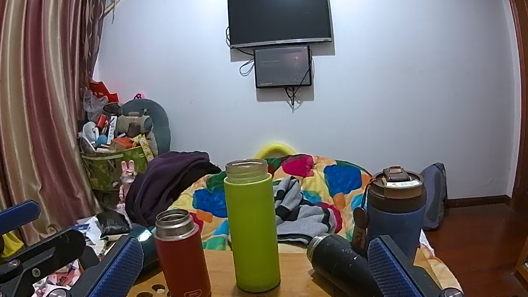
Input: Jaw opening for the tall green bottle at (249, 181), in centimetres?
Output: The tall green bottle at (249, 181): about 5.9 cm.
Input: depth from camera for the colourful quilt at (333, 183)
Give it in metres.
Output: 1.015 m or so.
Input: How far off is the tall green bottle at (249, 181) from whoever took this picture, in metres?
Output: 0.320 m or so.
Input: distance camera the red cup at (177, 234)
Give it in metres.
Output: 0.304 m from the camera.
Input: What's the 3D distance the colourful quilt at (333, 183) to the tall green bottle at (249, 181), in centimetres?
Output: It's about 76.6 cm.
